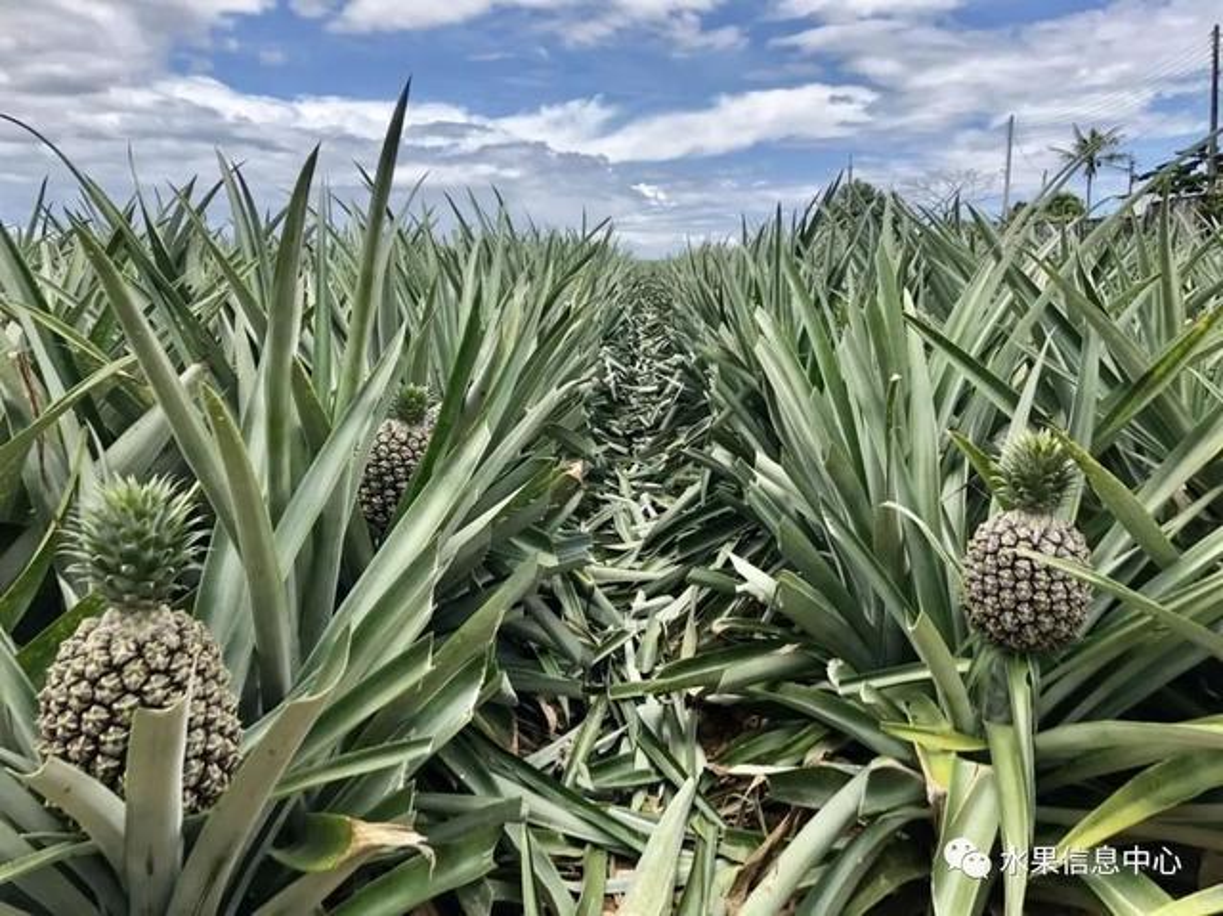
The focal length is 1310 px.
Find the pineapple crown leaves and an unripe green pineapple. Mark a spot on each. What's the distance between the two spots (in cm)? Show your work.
Pineapple crown leaves: pixel (136, 542), depth: about 87.2 cm
Unripe green pineapple: pixel (138, 647), depth: about 89.4 cm
Offset in the image plane: about 7.3 cm
Depth offset = 89.4 - 87.2 = 2.2 cm
Total distance = sqrt(offset in the image plane^2 + depth offset^2) = sqrt(7.3^2 + 2.2^2) = 7.6 cm
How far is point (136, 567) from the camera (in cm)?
88.2
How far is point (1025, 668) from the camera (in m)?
1.20
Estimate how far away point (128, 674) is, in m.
0.89
